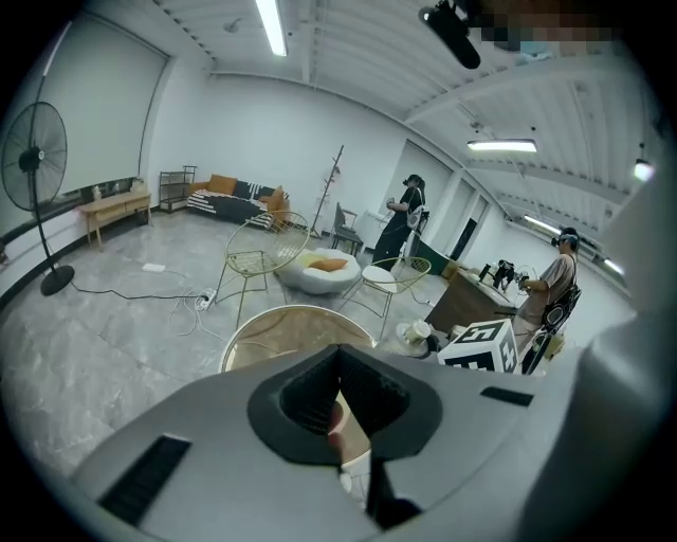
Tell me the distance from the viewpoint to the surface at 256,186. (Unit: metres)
Around 2.607 m.
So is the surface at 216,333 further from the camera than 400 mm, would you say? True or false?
True.
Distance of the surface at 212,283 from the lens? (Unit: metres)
Around 1.166 m.
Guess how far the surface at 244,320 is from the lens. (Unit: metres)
Around 1.012 m.
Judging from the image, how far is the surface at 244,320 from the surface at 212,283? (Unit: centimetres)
Around 50.8 cm.
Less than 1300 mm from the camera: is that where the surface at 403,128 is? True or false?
False.
